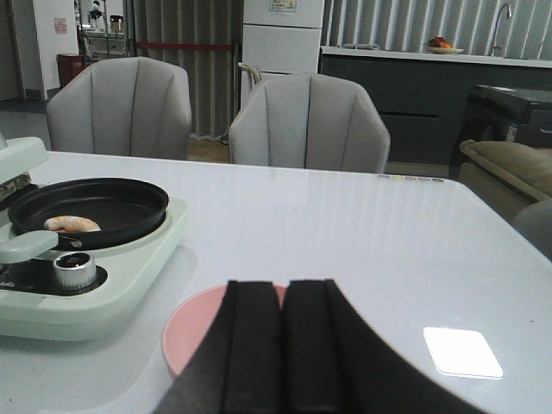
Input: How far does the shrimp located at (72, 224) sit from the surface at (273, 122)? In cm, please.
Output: about 80.9 centimetres
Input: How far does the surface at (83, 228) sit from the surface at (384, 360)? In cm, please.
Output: about 44.1 centimetres
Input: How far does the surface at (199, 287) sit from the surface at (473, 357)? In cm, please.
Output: about 28.1 centimetres
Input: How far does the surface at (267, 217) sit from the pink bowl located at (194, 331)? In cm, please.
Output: about 33.6 centimetres
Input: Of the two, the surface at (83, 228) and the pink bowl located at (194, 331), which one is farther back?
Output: the surface at (83, 228)
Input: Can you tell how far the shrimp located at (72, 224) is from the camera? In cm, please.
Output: about 45.6 centimetres
